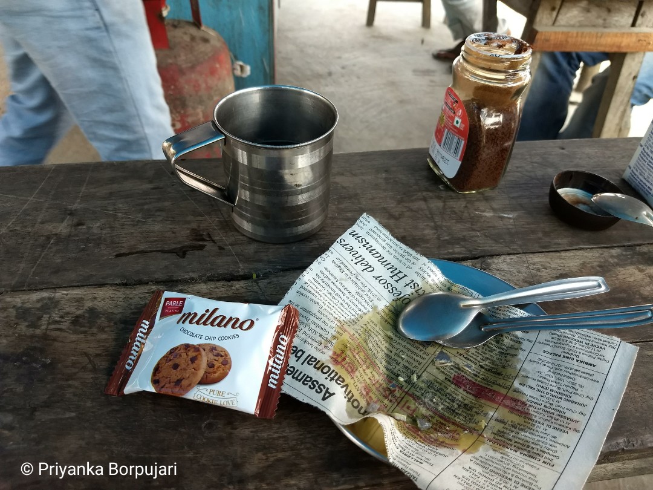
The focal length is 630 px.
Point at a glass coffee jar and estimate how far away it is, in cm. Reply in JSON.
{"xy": [480, 112], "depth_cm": 47.7}
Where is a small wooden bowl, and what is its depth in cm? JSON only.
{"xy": [580, 199], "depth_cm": 51.7}
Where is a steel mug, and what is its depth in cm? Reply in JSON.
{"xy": [268, 160], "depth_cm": 41.8}
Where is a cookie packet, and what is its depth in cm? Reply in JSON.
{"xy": [209, 351], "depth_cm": 37.4}
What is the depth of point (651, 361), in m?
0.403
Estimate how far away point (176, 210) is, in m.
0.496
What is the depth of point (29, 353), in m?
0.392
